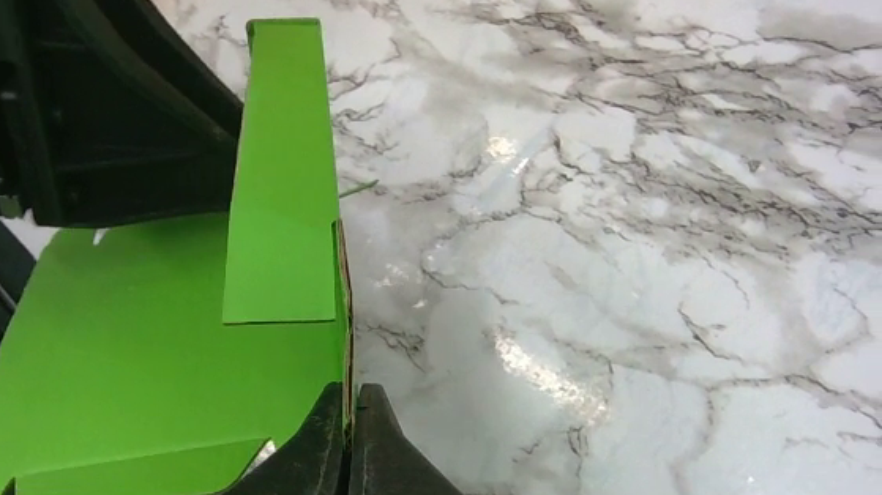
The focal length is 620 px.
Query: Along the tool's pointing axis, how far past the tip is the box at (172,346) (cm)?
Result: Estimated 5.3 centimeters.
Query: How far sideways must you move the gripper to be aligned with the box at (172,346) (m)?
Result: Something like 0.067 meters to the left.
